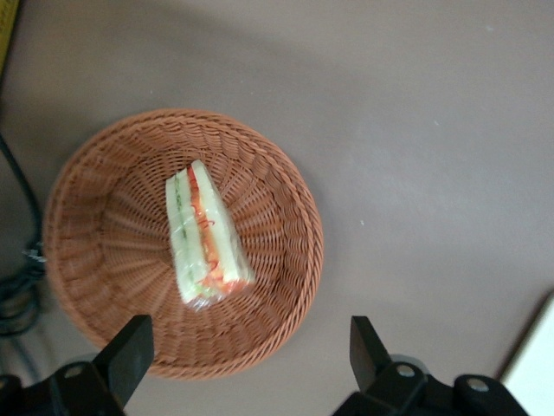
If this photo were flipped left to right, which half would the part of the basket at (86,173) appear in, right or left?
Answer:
right
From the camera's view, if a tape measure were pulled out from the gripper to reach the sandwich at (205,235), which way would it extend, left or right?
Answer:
left
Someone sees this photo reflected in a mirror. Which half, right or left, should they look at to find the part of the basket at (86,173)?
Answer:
right
